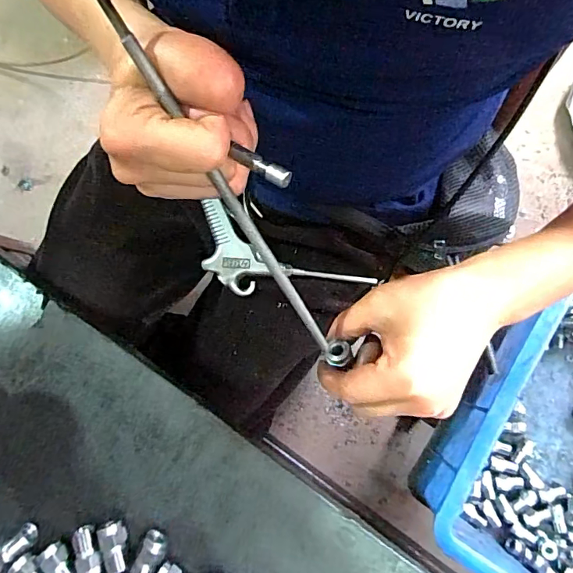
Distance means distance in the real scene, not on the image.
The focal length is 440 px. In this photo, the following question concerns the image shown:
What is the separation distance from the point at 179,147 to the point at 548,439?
1.725ft

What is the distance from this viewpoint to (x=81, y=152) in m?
1.003

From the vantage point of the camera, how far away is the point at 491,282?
0.250 meters

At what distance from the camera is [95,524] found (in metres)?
0.314

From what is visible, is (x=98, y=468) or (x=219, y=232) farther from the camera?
(x=219, y=232)

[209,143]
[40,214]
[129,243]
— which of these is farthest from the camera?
[40,214]

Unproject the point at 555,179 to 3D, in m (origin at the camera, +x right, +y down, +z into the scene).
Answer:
(0.590, -0.240, 0.932)

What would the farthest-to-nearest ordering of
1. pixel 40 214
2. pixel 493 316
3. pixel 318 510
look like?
pixel 40 214, pixel 318 510, pixel 493 316

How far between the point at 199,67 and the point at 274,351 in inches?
12.20

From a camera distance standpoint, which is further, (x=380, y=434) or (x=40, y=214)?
(x=40, y=214)

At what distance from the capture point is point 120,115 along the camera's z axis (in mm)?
183

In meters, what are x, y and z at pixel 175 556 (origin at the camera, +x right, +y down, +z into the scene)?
(-0.073, 0.175, 0.311)

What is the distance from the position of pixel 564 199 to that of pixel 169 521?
0.973m

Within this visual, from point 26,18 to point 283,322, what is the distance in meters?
1.094

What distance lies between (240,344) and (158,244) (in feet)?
0.403

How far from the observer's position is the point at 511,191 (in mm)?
430

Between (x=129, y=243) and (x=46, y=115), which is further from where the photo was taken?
(x=46, y=115)

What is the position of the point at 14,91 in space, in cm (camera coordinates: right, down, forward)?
(-64.6, -47.0, 102.5)

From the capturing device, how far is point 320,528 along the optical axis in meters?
0.315

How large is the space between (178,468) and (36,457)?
0.101 m

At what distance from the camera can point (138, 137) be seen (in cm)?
18.2

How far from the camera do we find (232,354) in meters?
0.433

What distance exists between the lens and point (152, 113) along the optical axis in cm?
18.4
